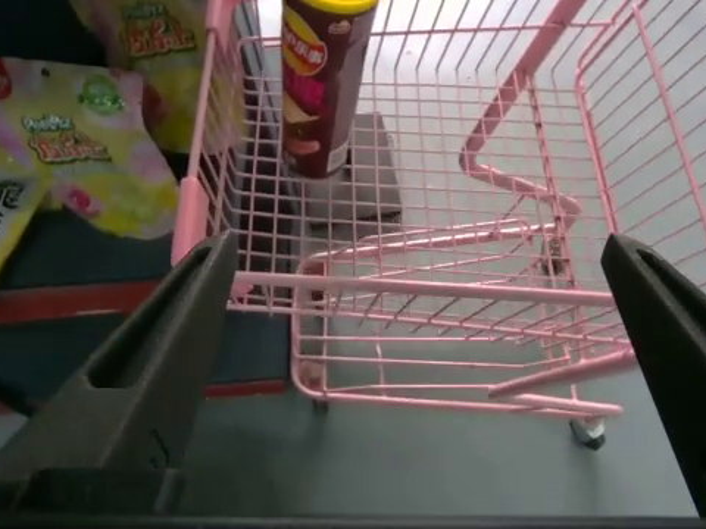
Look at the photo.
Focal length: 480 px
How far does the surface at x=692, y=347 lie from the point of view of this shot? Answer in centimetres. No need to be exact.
8 cm

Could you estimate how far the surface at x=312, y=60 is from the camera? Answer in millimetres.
358 mm

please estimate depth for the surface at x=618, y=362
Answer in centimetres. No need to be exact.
41 cm

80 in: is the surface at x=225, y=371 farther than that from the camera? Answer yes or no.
no

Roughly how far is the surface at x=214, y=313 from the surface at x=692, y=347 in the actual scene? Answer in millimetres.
91 mm

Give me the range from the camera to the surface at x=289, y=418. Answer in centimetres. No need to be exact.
95 cm

